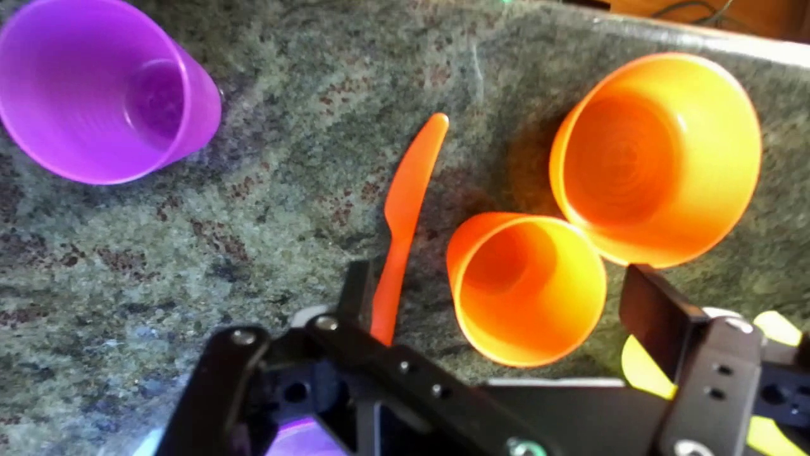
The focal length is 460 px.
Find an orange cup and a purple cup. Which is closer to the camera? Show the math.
Orange cup: at (656, 151), depth ≈ 30.7 cm
Purple cup: at (111, 103), depth ≈ 25.7 cm
Depths: 25.7 < 30.7
Closer to the camera: purple cup
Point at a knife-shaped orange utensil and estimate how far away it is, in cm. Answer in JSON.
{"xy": [412, 178], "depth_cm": 29.5}
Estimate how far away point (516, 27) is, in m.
0.286
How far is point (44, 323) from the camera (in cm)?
29.2
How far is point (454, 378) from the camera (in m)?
0.088
